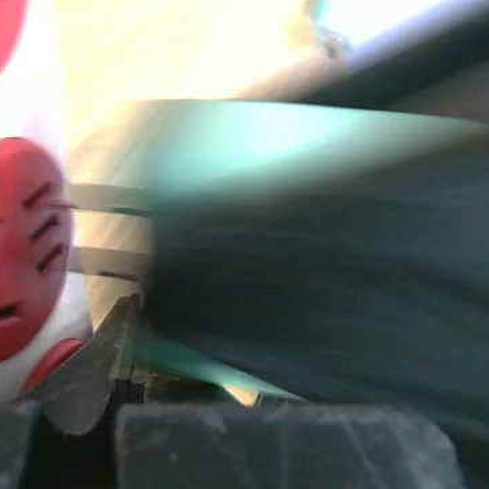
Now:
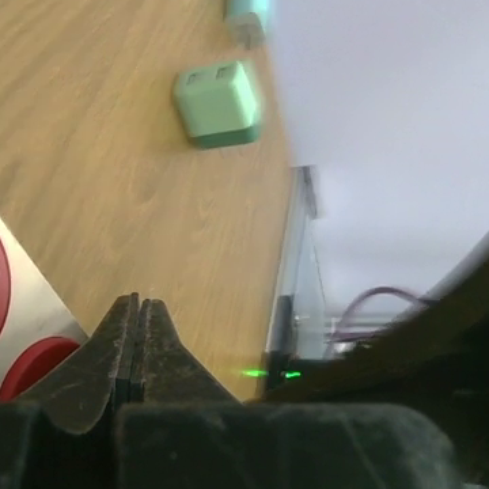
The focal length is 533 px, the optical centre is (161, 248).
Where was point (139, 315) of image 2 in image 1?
on the gripper
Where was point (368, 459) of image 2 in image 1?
on the gripper
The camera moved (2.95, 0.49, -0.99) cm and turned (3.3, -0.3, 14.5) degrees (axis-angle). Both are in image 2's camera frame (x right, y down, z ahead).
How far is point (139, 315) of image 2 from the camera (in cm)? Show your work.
Same point in image 1: it moves with the camera, so can't triangulate
Estimated depth ≈ 12.6 cm
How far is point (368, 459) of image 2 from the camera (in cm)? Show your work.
Same point in image 1: it moves with the camera, so can't triangulate
Estimated depth ≈ 3.2 cm
